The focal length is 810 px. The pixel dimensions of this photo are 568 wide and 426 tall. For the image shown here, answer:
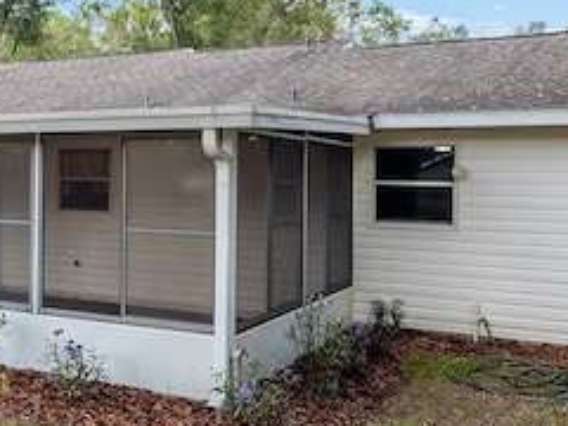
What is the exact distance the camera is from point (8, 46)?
86.7 ft

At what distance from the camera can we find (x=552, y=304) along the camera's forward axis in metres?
9.09

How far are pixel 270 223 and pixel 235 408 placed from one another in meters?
1.60

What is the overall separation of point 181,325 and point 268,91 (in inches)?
174

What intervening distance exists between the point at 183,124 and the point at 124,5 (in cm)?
2553

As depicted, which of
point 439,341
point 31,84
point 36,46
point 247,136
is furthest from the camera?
point 36,46

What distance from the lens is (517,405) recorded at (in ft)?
23.1

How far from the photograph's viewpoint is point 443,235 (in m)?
9.30

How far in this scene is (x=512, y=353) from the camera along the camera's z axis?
884 centimetres

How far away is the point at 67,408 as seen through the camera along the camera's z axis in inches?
241

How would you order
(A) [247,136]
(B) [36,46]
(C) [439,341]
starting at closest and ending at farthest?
(A) [247,136], (C) [439,341], (B) [36,46]

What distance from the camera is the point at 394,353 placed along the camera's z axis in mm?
8637

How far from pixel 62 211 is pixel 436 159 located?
13.9ft

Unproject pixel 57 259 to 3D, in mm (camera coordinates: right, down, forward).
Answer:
(-2679, 554, 9313)

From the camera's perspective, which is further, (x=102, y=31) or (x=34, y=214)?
(x=102, y=31)

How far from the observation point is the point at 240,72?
11378 mm

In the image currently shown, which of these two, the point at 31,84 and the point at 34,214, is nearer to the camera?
the point at 34,214

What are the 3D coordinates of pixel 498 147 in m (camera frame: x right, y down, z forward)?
(2.13, -0.68, 9.08)

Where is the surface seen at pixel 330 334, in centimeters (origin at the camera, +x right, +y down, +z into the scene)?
(40, 118, 818)

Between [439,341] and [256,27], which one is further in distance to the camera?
[256,27]

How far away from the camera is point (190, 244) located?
789cm

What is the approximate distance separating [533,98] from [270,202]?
349cm

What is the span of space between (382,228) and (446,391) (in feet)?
8.30
